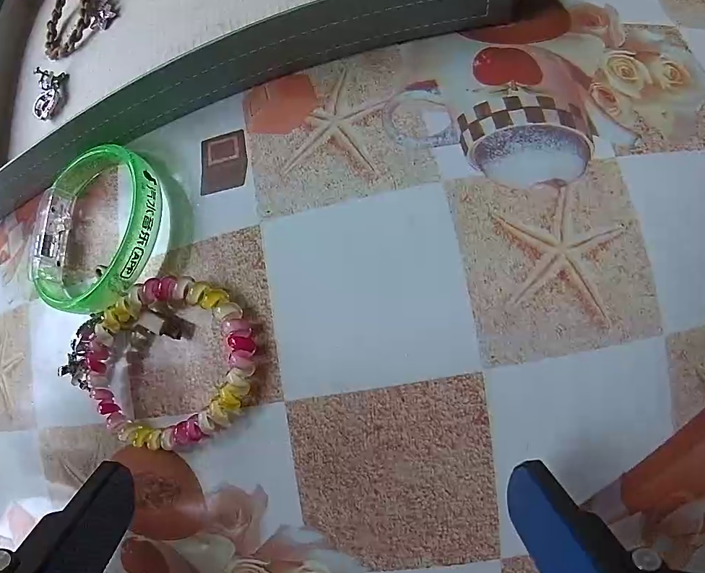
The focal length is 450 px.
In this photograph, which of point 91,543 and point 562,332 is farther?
point 562,332

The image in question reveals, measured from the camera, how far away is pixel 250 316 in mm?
152

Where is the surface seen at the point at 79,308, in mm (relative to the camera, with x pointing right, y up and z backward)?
(-106, -6, -150)

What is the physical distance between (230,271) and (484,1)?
0.14m

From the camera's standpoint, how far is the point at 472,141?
0.15m

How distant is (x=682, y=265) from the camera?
0.404 feet

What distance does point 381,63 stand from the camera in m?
0.16

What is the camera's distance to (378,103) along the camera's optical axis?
156mm

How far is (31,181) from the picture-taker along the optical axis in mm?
173

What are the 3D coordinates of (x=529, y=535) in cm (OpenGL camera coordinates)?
(4.5, -5.9, -9.0)

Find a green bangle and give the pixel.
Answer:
[114,228]

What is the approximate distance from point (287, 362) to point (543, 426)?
0.09m

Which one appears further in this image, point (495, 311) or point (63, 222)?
point (63, 222)

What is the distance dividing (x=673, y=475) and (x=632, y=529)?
2.3 centimetres

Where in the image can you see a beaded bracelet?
(180, 367)

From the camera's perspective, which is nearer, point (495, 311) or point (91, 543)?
point (91, 543)

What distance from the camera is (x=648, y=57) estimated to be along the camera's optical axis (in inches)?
5.36

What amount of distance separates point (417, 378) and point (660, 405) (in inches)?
3.36

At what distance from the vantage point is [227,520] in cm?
14.1
